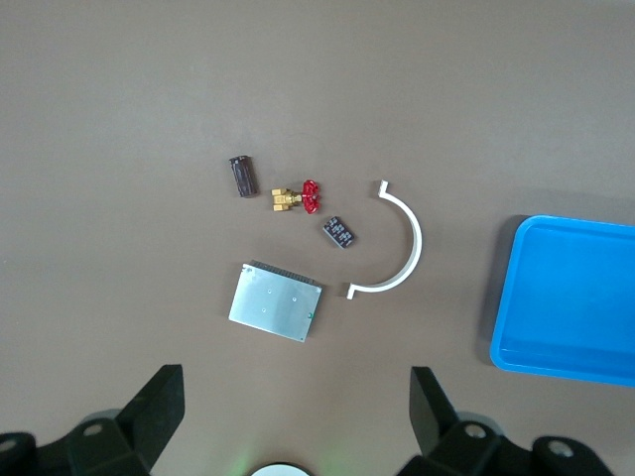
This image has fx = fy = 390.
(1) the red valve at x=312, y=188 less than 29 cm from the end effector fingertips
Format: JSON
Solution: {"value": false}
